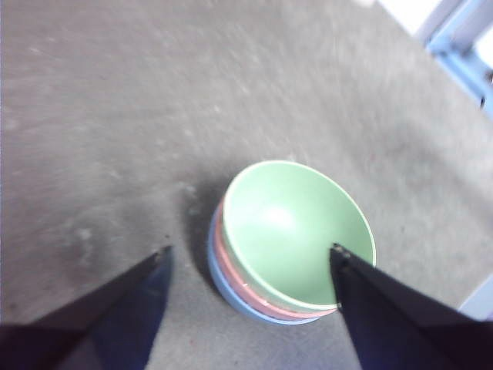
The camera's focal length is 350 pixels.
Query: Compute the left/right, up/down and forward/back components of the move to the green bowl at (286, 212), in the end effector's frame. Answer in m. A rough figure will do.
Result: Move 0.04 m right, 0.10 m down and 0.25 m forward.
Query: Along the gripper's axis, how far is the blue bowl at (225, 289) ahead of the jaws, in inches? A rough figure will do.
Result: 6 in.
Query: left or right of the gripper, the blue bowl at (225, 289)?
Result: Left, no doubt.
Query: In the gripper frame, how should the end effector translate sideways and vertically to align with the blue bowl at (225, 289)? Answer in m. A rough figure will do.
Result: To line the gripper up with the blue bowl at (225, 289) in its own frame, it should move 0.02 m left and 0.13 m down.
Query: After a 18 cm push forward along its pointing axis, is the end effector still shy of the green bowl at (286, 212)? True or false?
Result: True.
